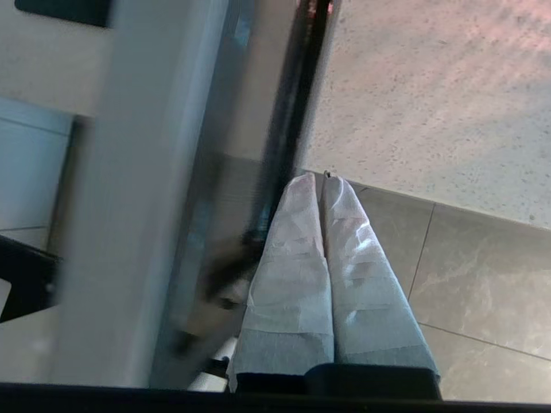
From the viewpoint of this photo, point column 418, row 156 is 14.3 inches away.
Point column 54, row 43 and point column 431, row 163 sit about 16.9 inches from each other.
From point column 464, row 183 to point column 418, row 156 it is 2.0 inches.
